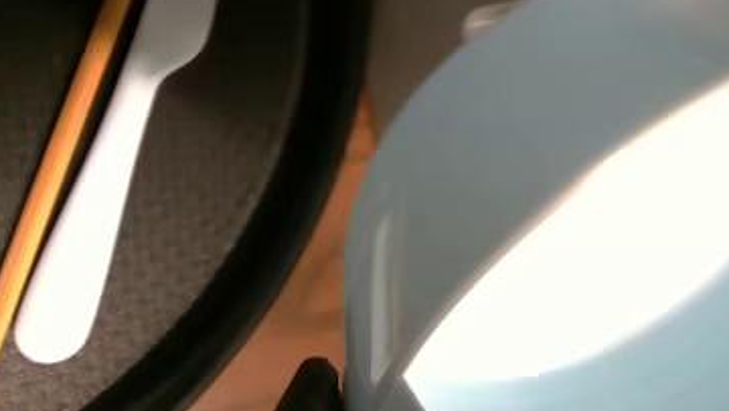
Prompt: What's the z-distance of the point at (474, 15) from the camera in inches? Digits only.
Response: 8.4

Prompt: Can you tell if the point at (19, 33) is closer to the camera than the point at (335, 122)?
Response: Yes.

Prompt: Give me the depth of the point at (624, 347). I need it in inches. Digits only.
Response: 5.5

Prompt: Estimate how far the point at (19, 33) lies from the point at (474, 15) in the physical scene. I need it in inches. Digits only.
Response: 5.5

Prompt: For this image, is the point at (503, 361) less than 2.1 inches away from the camera?
Response: No.

Prompt: What's the distance to the point at (622, 399) from the camera position in inches? Digits only.
Response: 5.3

Prompt: Need depth of the point at (233, 13) from the camera. I need it in inches. Digits only.
Response: 8.8

